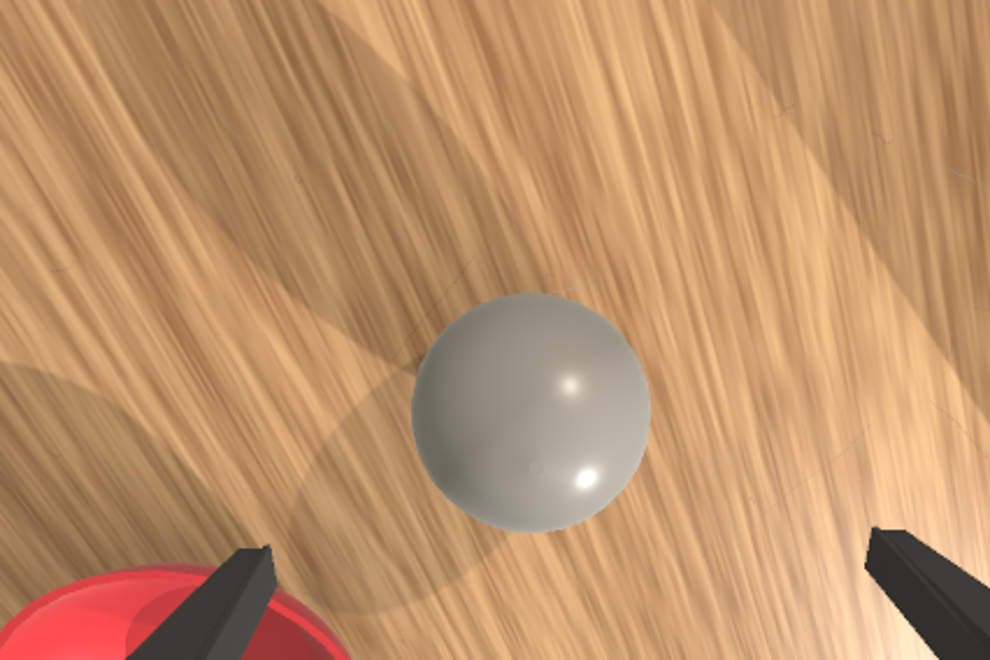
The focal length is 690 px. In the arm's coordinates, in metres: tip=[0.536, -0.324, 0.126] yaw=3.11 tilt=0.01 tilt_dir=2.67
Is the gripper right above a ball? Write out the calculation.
Ball: at (531, 412)
Spot straight below the gripper: (555, 457)
Offset right in the image: about -0.005 m
Offset up in the image: about 0.011 m
Image right, in the arm's axes = (cos(yaw), sin(yaw)) = (cos(3.11), sin(3.11)) = (-1.000, 0.032)
Image up, in the arm's axes = (-sin(yaw), cos(yaw)) = (-0.032, -1.000)
Move = offset right * image right + offset up * image up = -0.005 * (-1.000, 0.032) + 0.011 * (-0.032, -1.000) = (0.005, -0.011) m
Target = tip + move = (0.536, -0.324) + (0.005, -0.011) = (0.541, -0.335) m
Distance to move = sqrt(0.005^2 + (-0.011)^2) = 0.012 m
Lined up (within 0.02 m)? 0.012 < 0.02, so yes
